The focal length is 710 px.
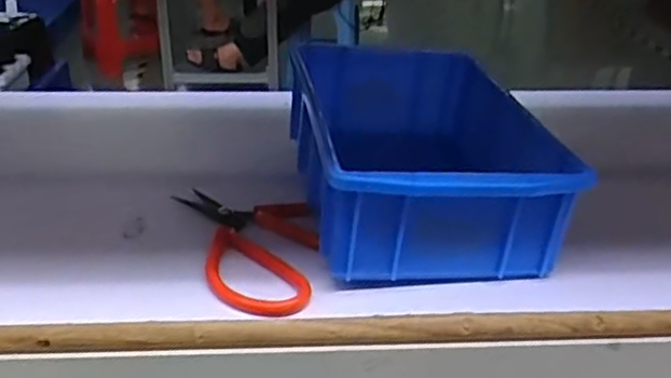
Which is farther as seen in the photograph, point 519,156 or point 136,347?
point 519,156

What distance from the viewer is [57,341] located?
1.099 ft

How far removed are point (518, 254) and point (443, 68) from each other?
0.187 metres

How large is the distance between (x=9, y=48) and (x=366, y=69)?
2.520 metres

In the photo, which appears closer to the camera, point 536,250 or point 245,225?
point 536,250

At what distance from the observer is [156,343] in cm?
33.9

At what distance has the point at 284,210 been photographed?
1.377 feet

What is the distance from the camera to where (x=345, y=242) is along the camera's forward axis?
0.346m

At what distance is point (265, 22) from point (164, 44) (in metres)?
0.408

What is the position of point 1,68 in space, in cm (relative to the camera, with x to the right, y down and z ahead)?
(-121.4, -43.7, 258.6)

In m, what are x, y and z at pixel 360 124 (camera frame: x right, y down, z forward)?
(0.018, -0.046, 0.510)

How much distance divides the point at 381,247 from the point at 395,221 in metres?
0.016

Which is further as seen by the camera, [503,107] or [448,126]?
[448,126]

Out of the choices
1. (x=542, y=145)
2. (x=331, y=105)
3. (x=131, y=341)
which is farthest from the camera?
(x=331, y=105)

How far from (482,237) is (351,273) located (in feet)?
0.227

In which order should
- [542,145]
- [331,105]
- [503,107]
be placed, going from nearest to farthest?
[542,145], [503,107], [331,105]

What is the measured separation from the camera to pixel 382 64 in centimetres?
49.6

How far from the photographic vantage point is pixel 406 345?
0.351 meters

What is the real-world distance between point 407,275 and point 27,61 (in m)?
2.636

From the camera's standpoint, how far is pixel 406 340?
35.0 centimetres

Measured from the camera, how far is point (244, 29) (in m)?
2.861

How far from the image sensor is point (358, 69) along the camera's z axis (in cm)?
49.6

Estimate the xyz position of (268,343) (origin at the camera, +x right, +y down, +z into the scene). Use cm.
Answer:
(-3.3, 7.5, 34.6)
